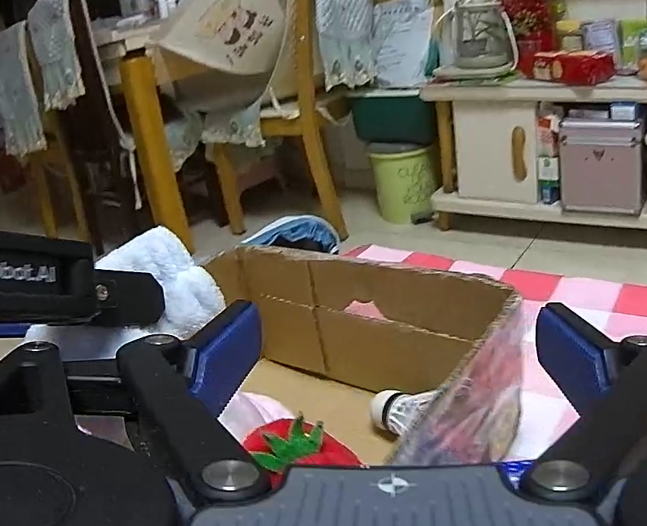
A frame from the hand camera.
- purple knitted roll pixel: No purple knitted roll in view.
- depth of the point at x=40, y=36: 4.7 ft.
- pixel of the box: x=370, y=310
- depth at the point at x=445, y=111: 4.6 ft.
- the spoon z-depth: Spoon not visible.
